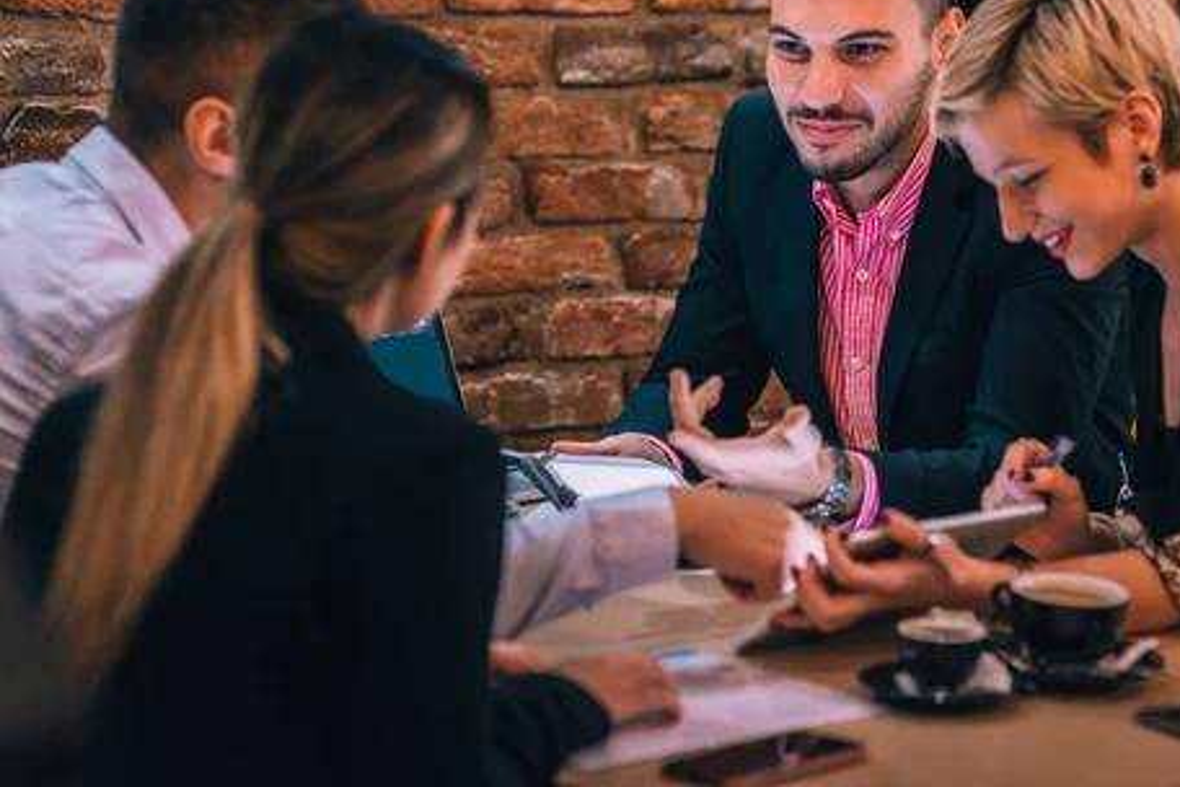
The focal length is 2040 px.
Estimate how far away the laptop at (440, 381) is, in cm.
258.6
